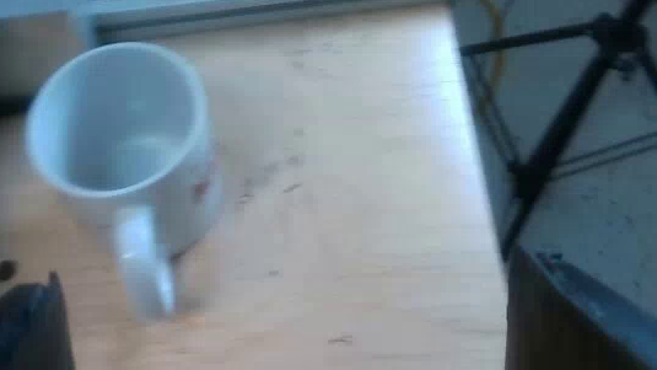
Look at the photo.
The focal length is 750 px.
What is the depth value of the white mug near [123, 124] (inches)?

The camera is 16.3 inches from the white mug near [123, 124].

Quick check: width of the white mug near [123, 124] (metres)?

I'd say 0.072 metres.

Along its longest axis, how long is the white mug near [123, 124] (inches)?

I'd guess 4.7 inches.

